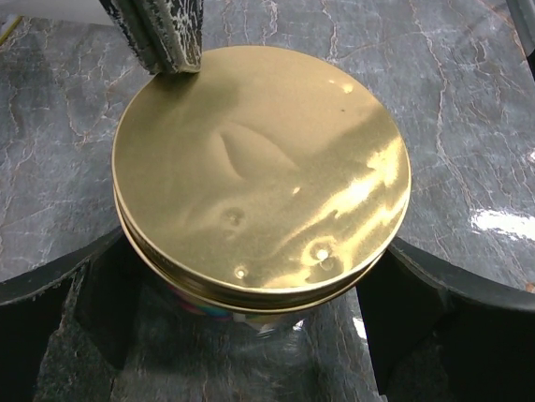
1. The distance from the gripper fingertips to the gold lid at (262, 172) is what?
6.0 centimetres
